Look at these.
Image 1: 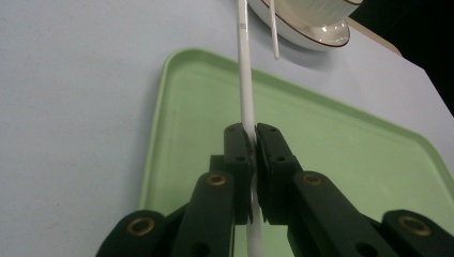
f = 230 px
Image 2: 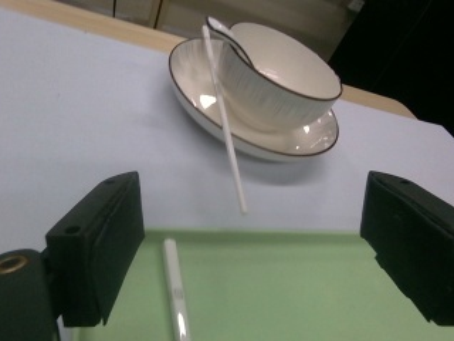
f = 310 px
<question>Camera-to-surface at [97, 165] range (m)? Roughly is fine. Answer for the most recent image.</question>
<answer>0.21</answer>
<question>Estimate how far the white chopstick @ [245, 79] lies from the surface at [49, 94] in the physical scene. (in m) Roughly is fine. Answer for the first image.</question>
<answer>0.11</answer>
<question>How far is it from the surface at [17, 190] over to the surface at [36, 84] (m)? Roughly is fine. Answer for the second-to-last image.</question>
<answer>0.06</answer>
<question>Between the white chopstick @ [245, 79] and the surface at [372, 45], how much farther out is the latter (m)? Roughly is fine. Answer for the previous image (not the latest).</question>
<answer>0.33</answer>
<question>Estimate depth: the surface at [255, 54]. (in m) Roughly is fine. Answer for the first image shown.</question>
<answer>0.24</answer>
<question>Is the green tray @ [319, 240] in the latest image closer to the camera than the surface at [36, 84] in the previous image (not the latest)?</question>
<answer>no</answer>
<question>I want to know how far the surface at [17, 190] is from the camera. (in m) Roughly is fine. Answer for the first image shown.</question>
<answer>0.10</answer>
